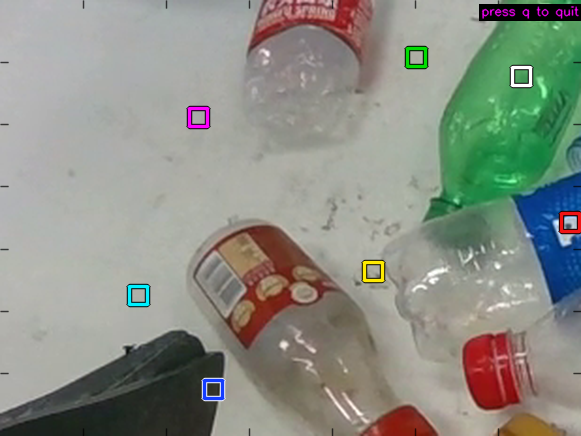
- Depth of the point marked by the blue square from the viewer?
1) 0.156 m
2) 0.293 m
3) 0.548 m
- 1
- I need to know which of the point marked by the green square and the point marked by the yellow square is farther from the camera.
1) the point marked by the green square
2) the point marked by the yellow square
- 1
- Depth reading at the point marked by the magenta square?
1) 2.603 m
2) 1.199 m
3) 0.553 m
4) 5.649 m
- 3
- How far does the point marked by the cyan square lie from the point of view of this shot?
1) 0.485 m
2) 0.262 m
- 1
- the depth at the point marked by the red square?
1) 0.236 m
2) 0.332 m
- 2
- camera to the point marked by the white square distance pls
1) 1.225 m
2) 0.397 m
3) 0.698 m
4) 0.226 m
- 2
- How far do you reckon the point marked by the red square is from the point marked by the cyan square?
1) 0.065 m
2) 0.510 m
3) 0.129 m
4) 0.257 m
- 4
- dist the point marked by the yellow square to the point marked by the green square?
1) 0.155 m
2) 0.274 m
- 1
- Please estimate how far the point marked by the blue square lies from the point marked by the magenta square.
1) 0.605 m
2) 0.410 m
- 2
